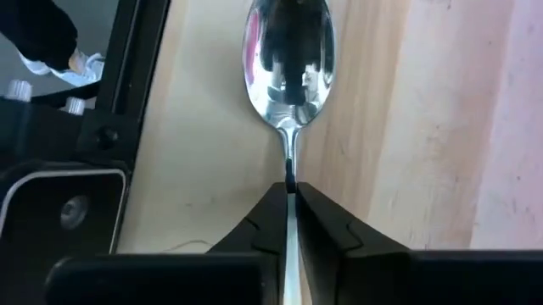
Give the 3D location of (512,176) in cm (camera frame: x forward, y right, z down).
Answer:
(11.2, 10.0, 1.1)

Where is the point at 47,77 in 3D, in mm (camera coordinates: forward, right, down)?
(105, -86, -28)

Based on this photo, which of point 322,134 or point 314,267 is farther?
point 322,134

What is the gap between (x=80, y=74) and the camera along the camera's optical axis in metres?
0.106

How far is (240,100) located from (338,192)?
5.4 cm

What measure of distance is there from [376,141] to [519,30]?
0.251 ft

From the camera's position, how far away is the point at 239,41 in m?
0.112

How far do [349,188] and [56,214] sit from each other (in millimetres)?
97

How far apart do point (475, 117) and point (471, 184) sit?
28mm

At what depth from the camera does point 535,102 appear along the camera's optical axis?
113 mm

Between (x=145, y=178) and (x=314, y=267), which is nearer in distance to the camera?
(x=314, y=267)

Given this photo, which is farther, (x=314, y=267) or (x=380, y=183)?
(x=380, y=183)

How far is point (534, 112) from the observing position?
11.3 centimetres

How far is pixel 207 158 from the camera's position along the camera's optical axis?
0.360 ft

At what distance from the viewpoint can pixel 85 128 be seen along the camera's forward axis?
9.7 cm

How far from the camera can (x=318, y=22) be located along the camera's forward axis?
0.099 meters

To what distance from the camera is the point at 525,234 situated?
11.2 cm
